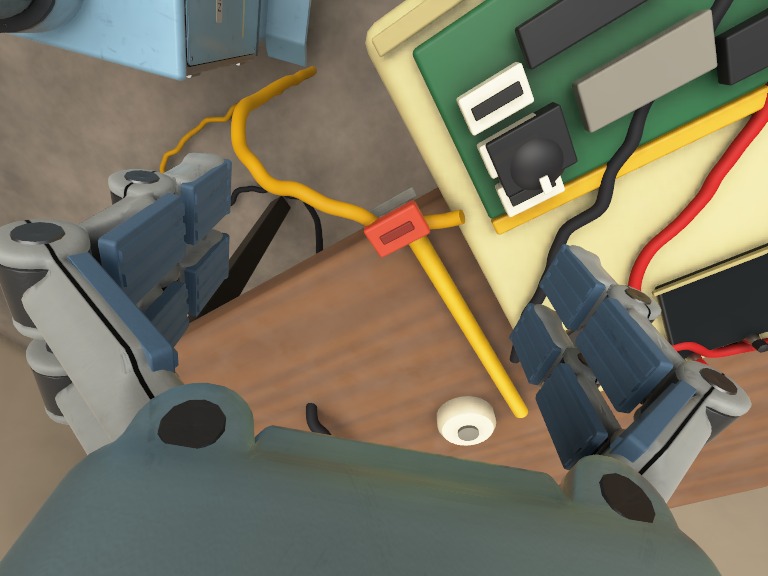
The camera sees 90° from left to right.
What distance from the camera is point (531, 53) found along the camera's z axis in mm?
276

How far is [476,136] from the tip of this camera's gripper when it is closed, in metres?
0.22

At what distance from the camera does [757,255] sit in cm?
37.4

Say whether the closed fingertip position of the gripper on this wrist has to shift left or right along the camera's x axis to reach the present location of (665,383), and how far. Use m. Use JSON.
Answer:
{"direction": "right", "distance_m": 0.068}

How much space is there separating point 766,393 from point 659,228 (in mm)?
416

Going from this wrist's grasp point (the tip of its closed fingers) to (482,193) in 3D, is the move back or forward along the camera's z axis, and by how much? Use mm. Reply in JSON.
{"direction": "forward", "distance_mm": 201}

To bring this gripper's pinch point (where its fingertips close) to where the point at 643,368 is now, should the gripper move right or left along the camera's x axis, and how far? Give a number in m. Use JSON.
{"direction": "right", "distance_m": 0.063}

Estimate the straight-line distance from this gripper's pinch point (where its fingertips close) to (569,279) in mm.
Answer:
65

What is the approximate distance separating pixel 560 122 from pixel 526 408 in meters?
0.43

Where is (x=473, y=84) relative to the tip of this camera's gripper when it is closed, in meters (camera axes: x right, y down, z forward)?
(0.068, -0.148, 0.152)

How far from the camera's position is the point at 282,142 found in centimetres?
113.7

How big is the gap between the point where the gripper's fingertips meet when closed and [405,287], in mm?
331

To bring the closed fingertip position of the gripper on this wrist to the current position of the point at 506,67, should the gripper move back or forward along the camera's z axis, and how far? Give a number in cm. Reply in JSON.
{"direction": "forward", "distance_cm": 13.8}

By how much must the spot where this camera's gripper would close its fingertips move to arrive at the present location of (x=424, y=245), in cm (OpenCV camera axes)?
(4.3, -3.6, 27.4)

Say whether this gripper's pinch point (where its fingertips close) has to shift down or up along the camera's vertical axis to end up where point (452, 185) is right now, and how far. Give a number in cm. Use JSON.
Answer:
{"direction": "up", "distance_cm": 8.4}

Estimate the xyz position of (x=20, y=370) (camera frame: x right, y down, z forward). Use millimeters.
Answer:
(-1494, 339, 1580)

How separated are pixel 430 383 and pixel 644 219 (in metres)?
0.34

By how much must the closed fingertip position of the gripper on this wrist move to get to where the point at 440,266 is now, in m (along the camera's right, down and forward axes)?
(0.063, -0.014, 0.291)

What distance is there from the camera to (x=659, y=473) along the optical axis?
2.68 inches

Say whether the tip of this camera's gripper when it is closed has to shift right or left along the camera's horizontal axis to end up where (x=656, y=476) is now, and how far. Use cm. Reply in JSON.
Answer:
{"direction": "right", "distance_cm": 4.6}
